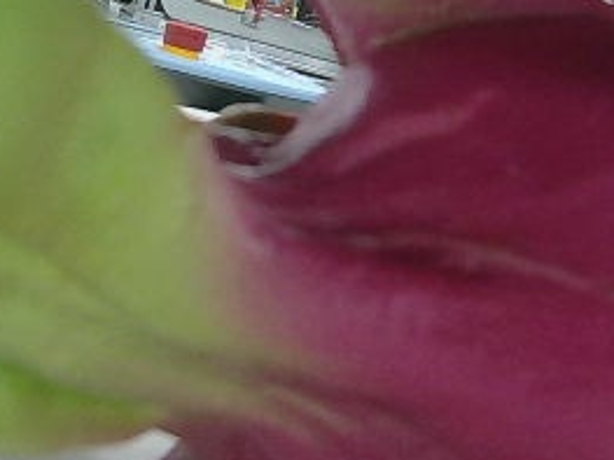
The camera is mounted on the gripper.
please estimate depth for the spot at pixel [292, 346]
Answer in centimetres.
The camera is 9.6 centimetres from the spot at pixel [292, 346].
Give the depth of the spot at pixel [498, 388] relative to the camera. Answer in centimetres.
9.7 centimetres or so.
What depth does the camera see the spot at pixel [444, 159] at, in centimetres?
Estimated at 10.0 centimetres.
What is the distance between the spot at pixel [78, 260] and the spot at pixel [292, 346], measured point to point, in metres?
My estimate is 0.021 metres.
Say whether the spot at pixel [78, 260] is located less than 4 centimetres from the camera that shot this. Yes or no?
No
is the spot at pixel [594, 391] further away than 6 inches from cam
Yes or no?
No
